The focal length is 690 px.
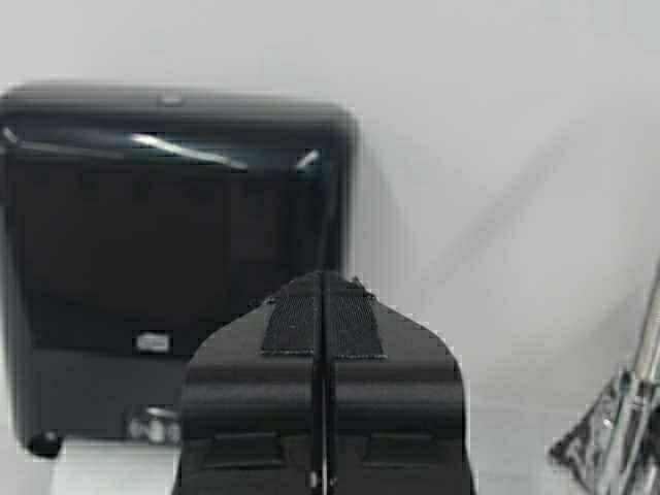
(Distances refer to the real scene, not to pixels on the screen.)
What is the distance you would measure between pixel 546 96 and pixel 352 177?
0.778 feet

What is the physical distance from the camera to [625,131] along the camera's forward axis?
683 millimetres

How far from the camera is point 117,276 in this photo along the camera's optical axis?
561 mm

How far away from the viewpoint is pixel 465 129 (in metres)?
0.688

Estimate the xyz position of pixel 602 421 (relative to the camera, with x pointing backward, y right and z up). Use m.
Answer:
(-0.542, 0.215, -0.124)

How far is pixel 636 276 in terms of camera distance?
2.420 ft

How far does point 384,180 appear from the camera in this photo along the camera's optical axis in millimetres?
710

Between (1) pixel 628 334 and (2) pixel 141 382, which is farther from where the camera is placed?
(1) pixel 628 334

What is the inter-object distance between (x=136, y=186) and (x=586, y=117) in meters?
0.439

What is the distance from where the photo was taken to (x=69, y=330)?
582 millimetres

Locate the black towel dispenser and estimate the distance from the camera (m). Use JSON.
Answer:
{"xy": [156, 259], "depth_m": 0.555}

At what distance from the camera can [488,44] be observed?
655 millimetres

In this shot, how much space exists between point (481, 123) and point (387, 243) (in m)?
0.158

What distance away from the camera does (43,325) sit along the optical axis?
0.583 m

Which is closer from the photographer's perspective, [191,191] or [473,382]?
[191,191]

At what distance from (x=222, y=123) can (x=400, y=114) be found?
0.704ft

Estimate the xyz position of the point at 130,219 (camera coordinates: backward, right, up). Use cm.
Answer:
(-54.4, -16.1, 3.8)
